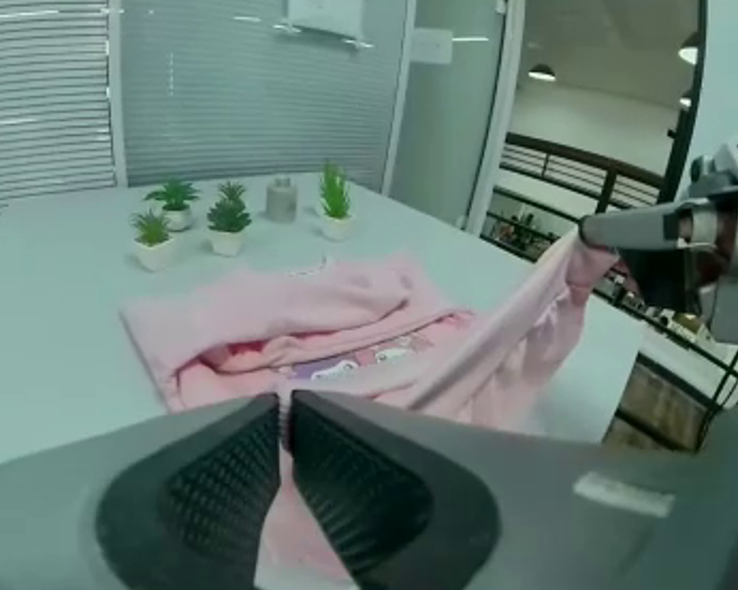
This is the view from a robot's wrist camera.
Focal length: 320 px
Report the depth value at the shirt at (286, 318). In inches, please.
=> 13.2in
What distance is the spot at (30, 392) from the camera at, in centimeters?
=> 19.6cm
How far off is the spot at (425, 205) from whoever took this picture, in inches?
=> 80.2in
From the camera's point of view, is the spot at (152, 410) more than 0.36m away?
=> No
